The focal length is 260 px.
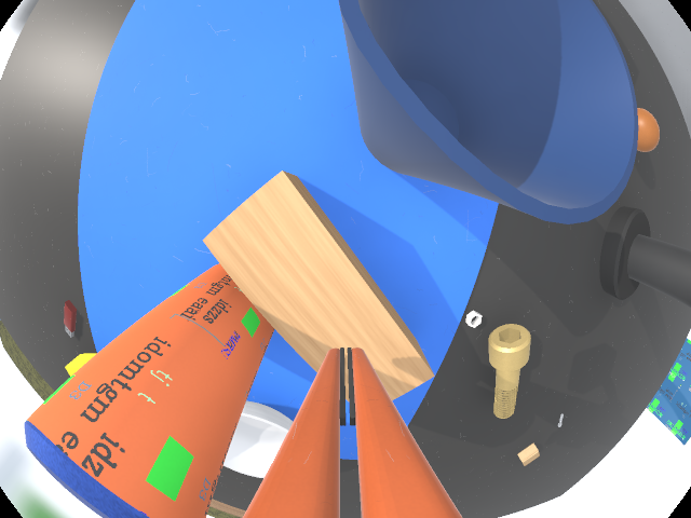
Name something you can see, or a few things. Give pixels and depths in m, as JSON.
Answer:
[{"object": "bowl", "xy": [257, 439], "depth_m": 0.176}, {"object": "bolt", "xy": [507, 362], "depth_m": 0.136}, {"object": "cup", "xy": [497, 99], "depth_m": 0.085}, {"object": "nut", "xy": [475, 322], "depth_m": 0.155}, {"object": "block", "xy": [314, 284], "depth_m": 0.105}, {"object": "can", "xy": [156, 406], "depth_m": 0.041}]

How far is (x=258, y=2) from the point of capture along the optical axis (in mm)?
97

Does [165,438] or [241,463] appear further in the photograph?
[241,463]

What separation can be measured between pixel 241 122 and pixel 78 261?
7.47 inches

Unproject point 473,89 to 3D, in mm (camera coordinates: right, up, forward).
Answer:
(62, 82, 94)

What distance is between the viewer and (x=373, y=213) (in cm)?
13.5

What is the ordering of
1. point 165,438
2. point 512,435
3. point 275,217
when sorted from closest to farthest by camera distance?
1. point 165,438
2. point 275,217
3. point 512,435

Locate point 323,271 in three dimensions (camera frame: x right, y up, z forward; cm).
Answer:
(-0.9, -0.5, 10.3)

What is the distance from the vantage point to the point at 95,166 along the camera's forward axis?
11.7 centimetres

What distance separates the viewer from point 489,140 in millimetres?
95

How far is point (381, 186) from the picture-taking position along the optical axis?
13.2 cm

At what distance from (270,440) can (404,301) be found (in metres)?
0.17

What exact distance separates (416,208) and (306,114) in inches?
3.08

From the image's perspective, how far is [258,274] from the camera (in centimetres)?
10.3

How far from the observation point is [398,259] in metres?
0.14

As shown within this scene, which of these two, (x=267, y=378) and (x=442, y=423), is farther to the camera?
(x=442, y=423)

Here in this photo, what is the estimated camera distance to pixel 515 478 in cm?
25.3

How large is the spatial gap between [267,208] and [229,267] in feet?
0.10
